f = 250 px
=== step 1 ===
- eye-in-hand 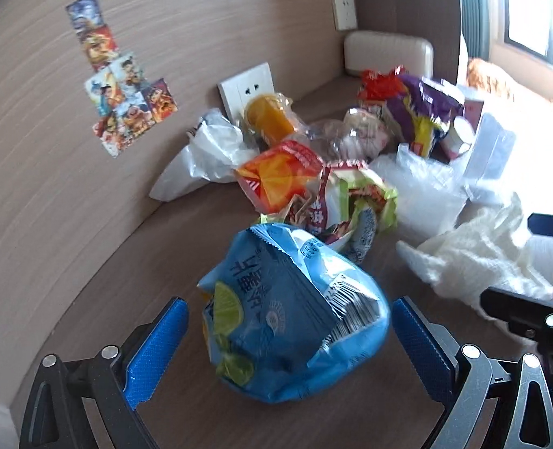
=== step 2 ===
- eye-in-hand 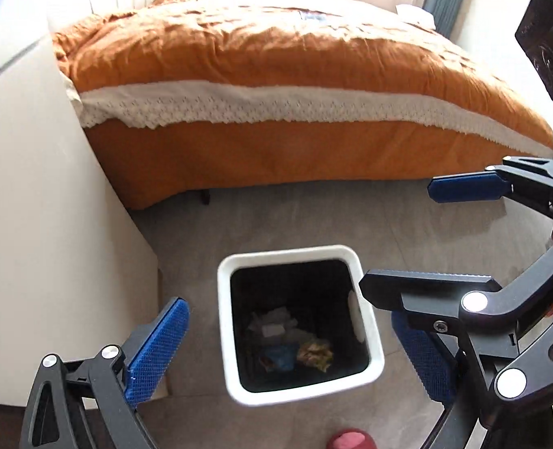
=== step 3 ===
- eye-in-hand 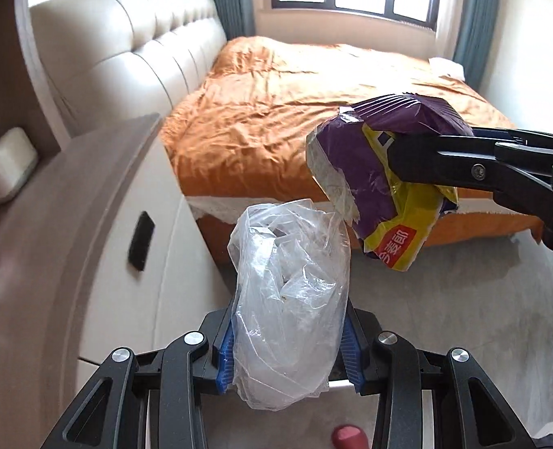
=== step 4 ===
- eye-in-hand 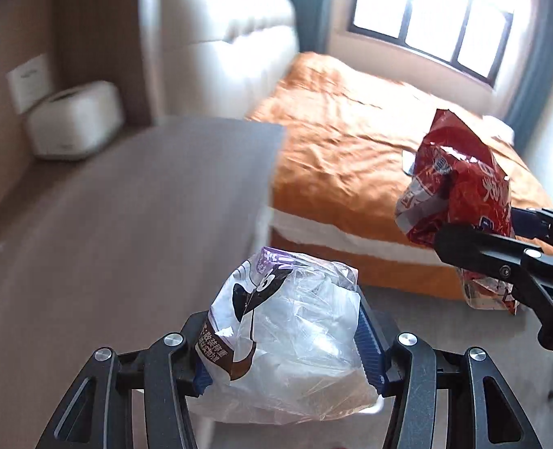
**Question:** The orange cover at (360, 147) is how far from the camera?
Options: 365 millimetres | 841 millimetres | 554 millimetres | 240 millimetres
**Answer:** 841 millimetres

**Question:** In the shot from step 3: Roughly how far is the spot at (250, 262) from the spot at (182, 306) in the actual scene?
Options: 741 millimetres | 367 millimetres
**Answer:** 367 millimetres

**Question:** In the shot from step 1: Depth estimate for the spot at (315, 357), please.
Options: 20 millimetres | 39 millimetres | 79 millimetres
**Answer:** 79 millimetres

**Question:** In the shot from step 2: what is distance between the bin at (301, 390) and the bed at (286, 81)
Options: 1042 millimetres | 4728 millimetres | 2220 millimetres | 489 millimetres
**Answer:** 489 millimetres

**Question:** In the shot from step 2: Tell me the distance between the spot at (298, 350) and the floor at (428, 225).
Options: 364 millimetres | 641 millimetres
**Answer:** 641 millimetres

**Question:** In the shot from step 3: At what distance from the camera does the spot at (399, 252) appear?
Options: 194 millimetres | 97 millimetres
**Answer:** 97 millimetres

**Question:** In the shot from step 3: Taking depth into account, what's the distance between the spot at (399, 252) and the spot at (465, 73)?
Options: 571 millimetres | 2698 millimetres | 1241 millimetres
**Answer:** 2698 millimetres

